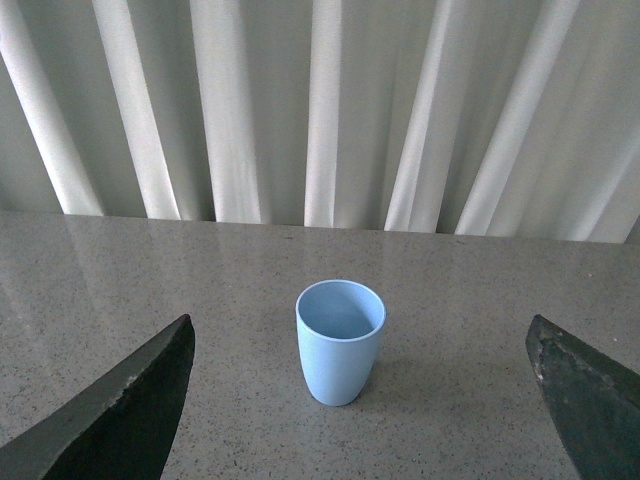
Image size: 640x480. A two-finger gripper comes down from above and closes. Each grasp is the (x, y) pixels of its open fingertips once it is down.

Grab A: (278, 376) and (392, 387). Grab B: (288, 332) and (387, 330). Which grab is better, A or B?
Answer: B

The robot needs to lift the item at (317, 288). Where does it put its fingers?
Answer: [[289, 328], [389, 337]]

